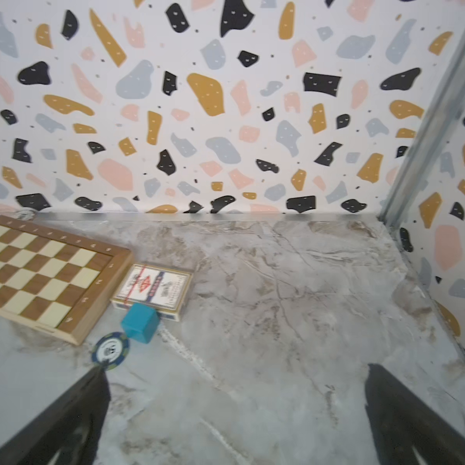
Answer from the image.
Operator: Return the name of the smaller real object: the chessboard at column 38, row 275 or the teal cube at column 141, row 318.
Robot: the teal cube
Operator: To get to the chessboard at column 38, row 275 in this view, which way must the poker chip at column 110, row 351 slide, left or right?
Robot: left
Operator: To reach the teal cube at column 141, row 318, does the chessboard at column 38, row 275 need to go left or right, judging by the image?
Robot: right
